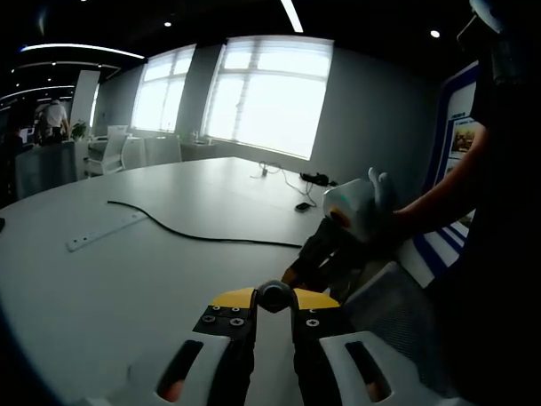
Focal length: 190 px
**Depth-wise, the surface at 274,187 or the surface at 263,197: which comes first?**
I'd say the surface at 263,197.

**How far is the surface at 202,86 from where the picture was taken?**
274 cm.

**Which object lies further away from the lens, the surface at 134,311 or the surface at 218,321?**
The surface at 134,311 is the more distant one.

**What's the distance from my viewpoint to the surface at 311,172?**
Looks like 230 cm.

